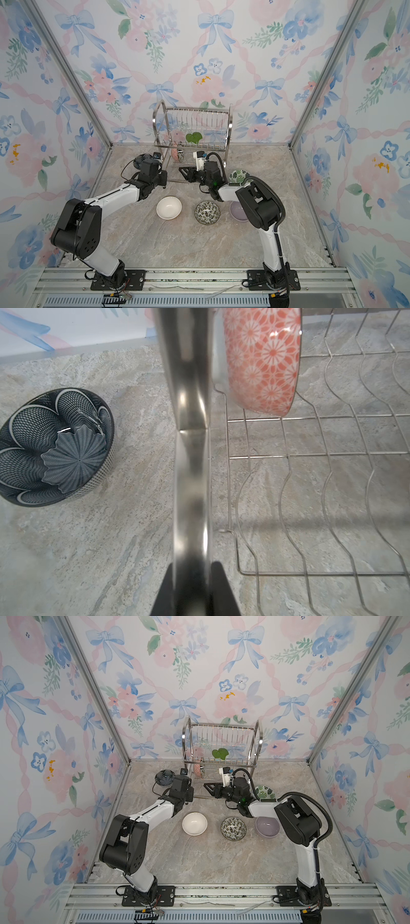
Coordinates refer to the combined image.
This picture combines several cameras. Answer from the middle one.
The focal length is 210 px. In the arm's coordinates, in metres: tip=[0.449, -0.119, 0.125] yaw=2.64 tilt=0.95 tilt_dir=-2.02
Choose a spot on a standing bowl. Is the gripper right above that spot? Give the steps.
Standing bowl: at (262, 338)
Where the gripper would land: (197, 574)
Offset right in the image ≈ 0.042 m
Offset up in the image ≈ 0.117 m
Image right, in the arm's axes = (cos(yaw), sin(yaw)) = (cos(2.64), sin(2.64)) = (-0.877, 0.481)
Image up, in the arm's axes = (-sin(yaw), cos(yaw)) = (-0.481, -0.877)
Move = offset right × image right + offset up × image up = 0.042 × (-0.877, 0.481) + 0.117 × (-0.481, -0.877) = (-0.093, -0.082) m
New position = tip + move = (0.449, -0.119) + (-0.093, -0.082) = (0.356, -0.201) m
Length of the move = √((-0.093)² + (-0.082)²) = 0.124 m
Lined up (within 0.02 m)? 0.124 ≥ 0.02, so no
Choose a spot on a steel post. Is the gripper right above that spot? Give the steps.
Steel post: at (188, 393)
Where the gripper would land: (197, 574)
Offset right in the image ≈ 0.002 m
Offset up in the image ≈ 0.048 m
Image right, in the arm's axes = (cos(yaw), sin(yaw)) = (cos(2.64), sin(2.64)) = (-0.877, 0.481)
Image up, in the arm's axes = (-sin(yaw), cos(yaw)) = (-0.481, -0.877)
Move = offset right × image right + offset up × image up = 0.002 × (-0.877, 0.481) + 0.048 × (-0.481, -0.877) = (-0.025, -0.041) m
New position = tip + move = (0.449, -0.119) + (-0.025, -0.041) = (0.424, -0.160) m
Length of the move = √((-0.025)² + (-0.041)²) = 0.048 m
Lined up (within 0.02 m)? 0.048 ≥ 0.02, so no
